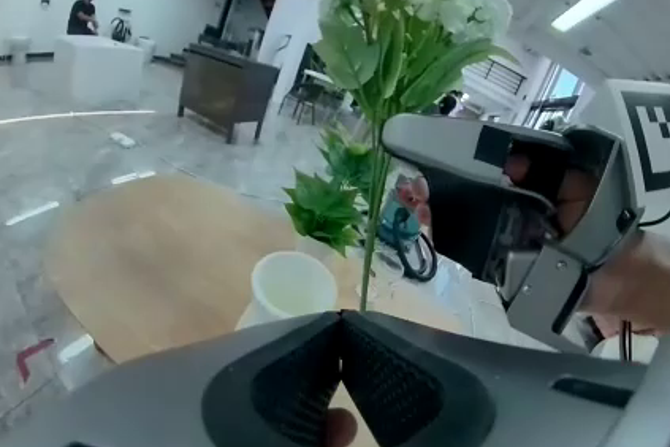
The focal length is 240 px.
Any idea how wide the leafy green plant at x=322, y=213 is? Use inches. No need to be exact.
approx. 6 inches
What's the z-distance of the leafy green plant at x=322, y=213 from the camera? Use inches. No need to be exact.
approx. 18 inches
